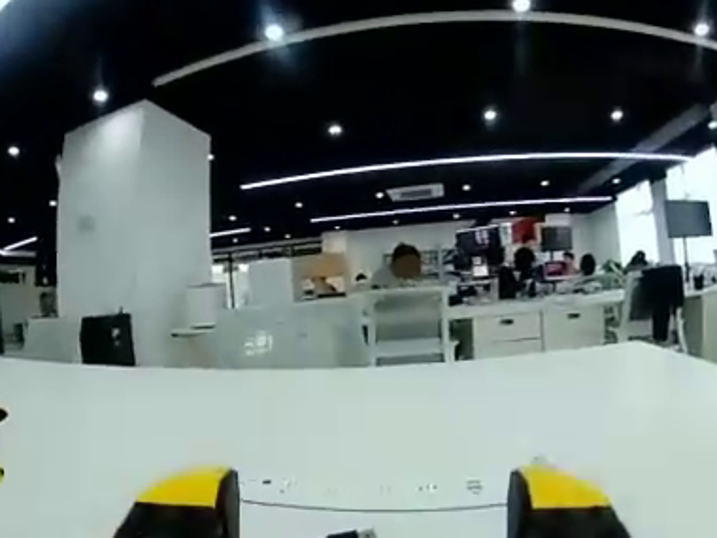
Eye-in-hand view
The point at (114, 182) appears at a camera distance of 8.3 ft.
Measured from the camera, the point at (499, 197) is 16.0 ft away.
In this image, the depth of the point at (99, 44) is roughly 7.2 ft.
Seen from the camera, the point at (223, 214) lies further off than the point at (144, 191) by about 8.4 ft.
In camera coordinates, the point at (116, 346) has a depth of 7.5 ft.
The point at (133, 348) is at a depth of 8.0 ft.
